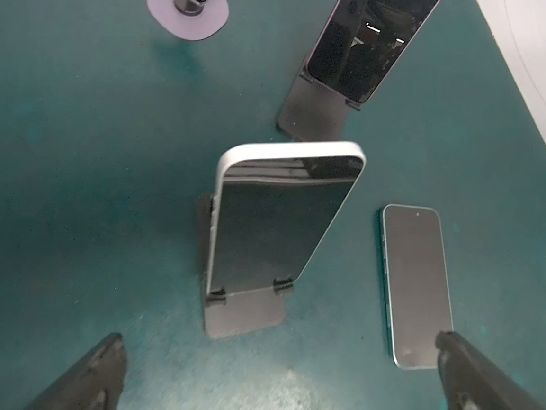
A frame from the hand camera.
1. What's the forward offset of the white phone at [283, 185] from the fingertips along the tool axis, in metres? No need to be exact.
0.07 metres
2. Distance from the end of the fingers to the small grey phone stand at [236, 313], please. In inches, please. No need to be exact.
7 inches
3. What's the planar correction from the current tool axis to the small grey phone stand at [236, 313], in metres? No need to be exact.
0.03 metres left, 0.13 metres down
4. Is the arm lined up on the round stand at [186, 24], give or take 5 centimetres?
No
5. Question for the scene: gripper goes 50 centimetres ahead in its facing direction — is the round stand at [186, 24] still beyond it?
No
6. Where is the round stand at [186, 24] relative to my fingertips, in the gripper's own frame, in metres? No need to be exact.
0.10 metres left, 0.07 metres up, 0.32 metres forward
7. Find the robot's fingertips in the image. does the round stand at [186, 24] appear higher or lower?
Higher
